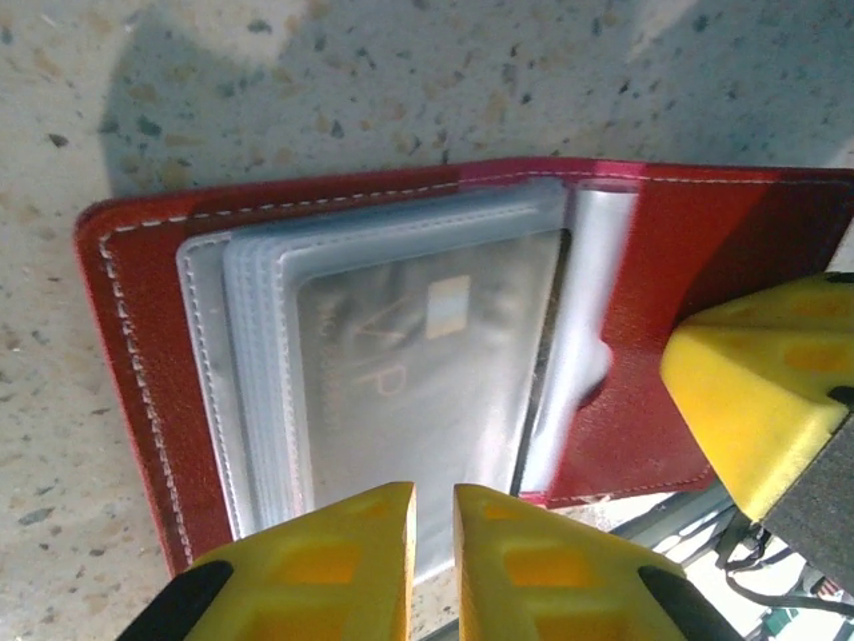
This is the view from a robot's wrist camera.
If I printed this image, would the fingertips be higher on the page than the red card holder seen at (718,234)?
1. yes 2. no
2
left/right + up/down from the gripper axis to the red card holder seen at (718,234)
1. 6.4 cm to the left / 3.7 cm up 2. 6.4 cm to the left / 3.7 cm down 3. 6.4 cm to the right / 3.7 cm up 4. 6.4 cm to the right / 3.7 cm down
3
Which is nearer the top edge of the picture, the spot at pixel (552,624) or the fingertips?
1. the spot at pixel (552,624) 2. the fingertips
2
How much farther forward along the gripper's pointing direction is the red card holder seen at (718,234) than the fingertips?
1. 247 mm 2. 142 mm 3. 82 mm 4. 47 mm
4
